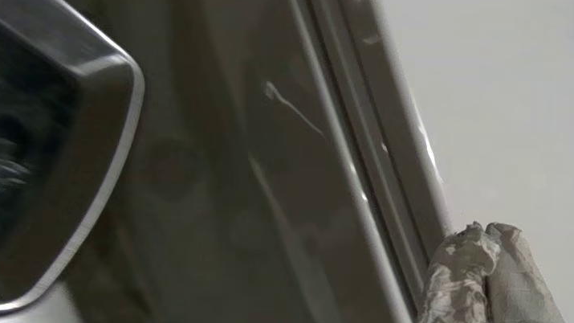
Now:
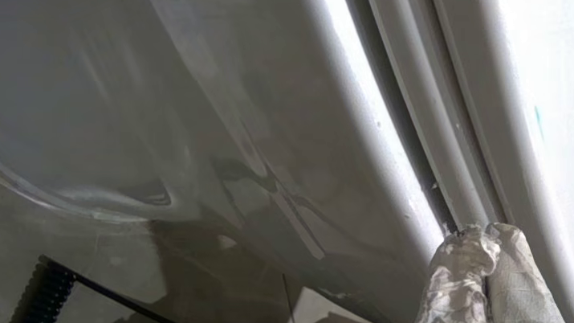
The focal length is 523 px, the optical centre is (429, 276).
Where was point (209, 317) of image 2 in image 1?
out of view
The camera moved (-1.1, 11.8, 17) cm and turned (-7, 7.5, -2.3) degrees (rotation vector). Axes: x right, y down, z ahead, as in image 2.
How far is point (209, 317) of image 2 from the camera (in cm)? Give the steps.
Match in image 1: out of view, so can't triangulate
Depth ~ 55.1 cm
